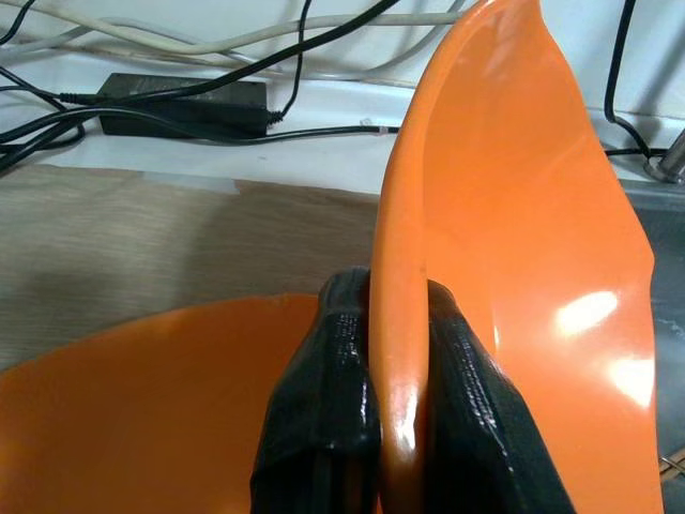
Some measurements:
Query: What depth would a depth sensor at the camera report for the power adapter @ 230,108 in centimetres?
Result: 31.7
Query: the depth at the point at 57,237 in centimetres?
Result: 22.5
Query: Say how far the point at 33,235 is from the power adapter @ 230,108. I need it in centimetres.
Result: 15.5
Query: In three-dimensional space, how far apart are the point at 102,33 and the point at 113,77 in centimetres?
Result: 6.1
